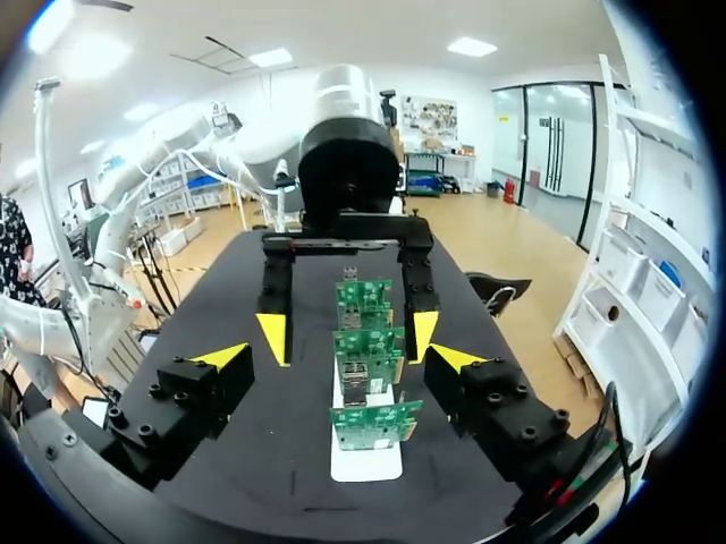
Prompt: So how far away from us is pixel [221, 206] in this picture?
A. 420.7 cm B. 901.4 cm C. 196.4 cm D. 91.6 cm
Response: A

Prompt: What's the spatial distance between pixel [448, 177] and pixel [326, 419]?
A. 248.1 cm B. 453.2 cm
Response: B

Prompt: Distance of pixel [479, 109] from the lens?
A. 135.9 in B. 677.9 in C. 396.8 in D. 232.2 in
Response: A

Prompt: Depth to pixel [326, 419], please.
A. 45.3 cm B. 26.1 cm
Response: B

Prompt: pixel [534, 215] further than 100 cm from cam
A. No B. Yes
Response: B

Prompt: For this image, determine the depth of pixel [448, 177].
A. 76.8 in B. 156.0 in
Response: B

